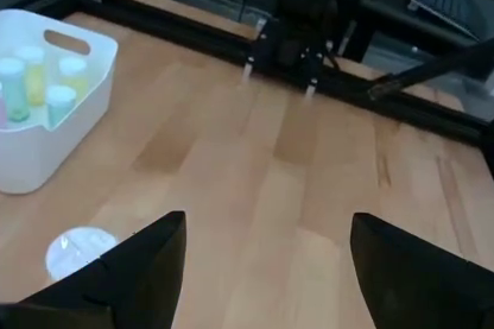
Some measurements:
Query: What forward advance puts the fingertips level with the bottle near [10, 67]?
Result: Approximately 290mm.
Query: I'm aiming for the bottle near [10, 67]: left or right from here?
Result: Left.
